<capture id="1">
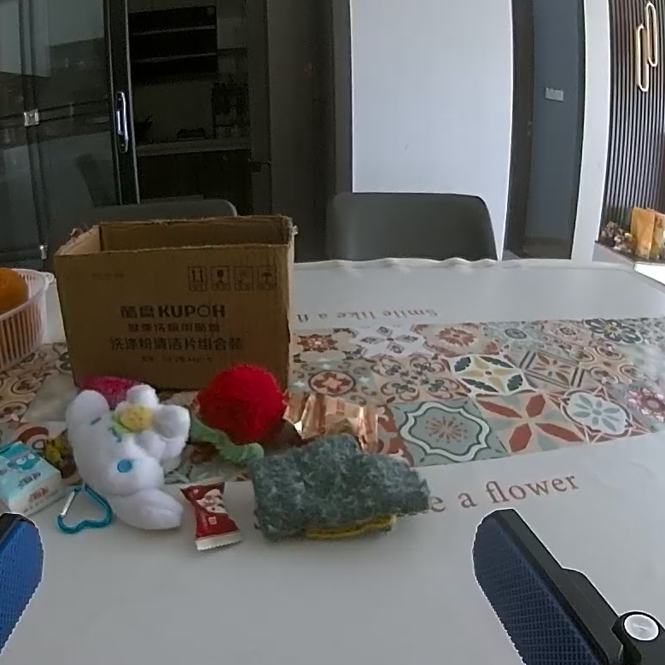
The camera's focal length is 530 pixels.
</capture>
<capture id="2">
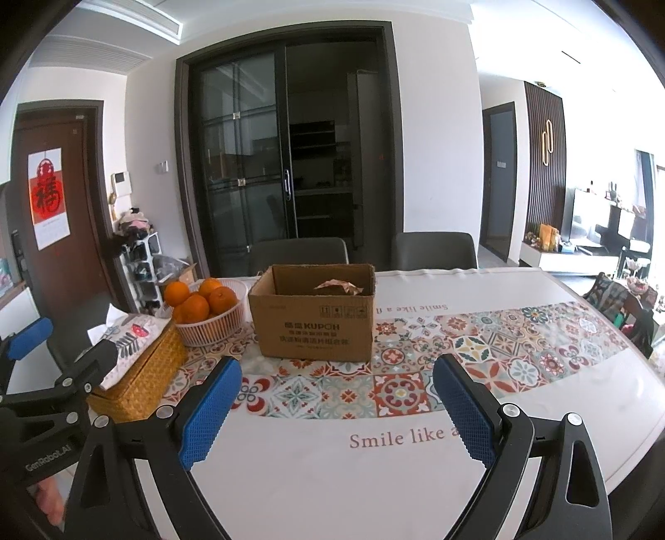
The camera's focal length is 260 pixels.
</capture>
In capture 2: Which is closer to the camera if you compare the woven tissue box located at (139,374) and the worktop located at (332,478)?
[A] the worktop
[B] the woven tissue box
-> [A]
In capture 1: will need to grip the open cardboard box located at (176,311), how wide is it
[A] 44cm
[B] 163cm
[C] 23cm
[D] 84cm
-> [C]
